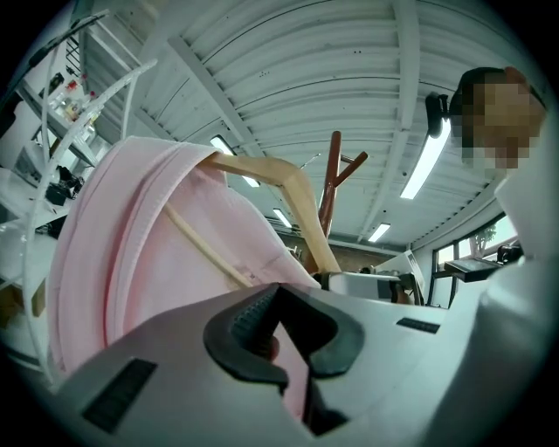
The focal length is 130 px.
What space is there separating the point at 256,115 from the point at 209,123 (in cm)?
86.8

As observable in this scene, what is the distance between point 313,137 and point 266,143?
733mm

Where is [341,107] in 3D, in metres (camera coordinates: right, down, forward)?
(0.647, -1.199, 1.049)

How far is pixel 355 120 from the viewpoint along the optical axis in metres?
1.118

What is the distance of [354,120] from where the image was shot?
112.0cm

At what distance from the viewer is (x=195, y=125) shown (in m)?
1.740

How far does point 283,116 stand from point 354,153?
1.038 m

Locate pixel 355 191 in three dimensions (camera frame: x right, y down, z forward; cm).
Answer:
(143.5, -58.3, 227.1)

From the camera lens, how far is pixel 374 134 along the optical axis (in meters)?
1.171

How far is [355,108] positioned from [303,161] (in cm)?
110.4

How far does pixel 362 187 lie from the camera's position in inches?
82.11

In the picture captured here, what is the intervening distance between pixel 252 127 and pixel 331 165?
1880mm

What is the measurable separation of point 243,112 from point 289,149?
33.51 inches

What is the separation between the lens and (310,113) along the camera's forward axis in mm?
1227

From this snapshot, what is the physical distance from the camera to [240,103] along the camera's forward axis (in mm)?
1293

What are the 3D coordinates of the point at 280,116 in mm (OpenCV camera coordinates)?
(11, -1306, 1375)

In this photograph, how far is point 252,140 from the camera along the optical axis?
1.785 meters

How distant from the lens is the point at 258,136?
5.825 ft
